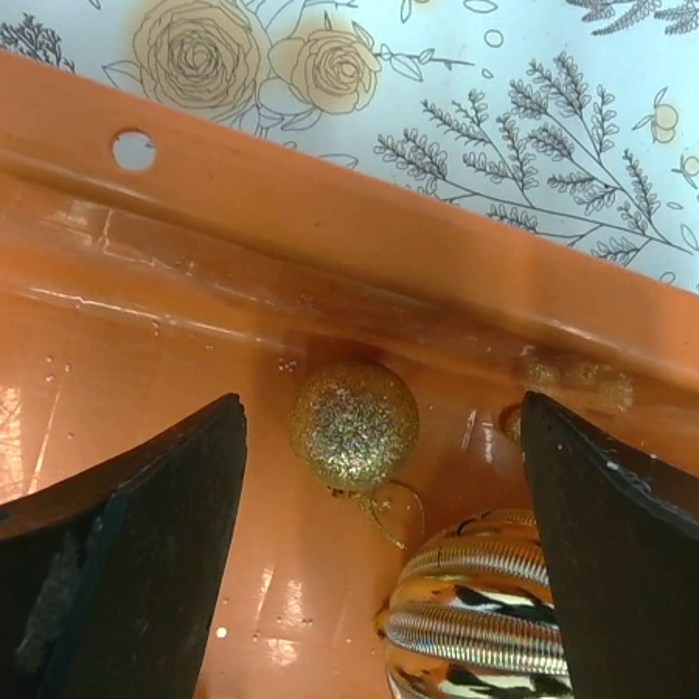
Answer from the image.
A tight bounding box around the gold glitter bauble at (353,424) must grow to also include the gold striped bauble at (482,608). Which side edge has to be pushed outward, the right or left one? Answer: right
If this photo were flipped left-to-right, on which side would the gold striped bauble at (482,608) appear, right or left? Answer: left
